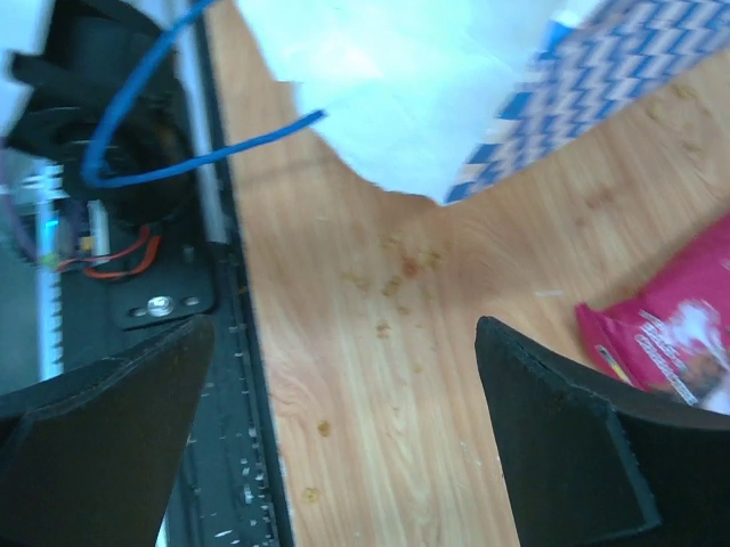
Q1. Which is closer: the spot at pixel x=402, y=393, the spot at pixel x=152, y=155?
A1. spot at pixel x=152, y=155

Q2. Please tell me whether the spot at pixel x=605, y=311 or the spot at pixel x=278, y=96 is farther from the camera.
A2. spot at pixel x=278, y=96

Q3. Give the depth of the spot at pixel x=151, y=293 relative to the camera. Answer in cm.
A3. 31

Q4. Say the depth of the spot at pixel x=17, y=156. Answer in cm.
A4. 34

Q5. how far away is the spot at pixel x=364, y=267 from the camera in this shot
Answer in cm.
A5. 33

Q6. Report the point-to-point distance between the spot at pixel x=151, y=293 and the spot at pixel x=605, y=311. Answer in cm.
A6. 31

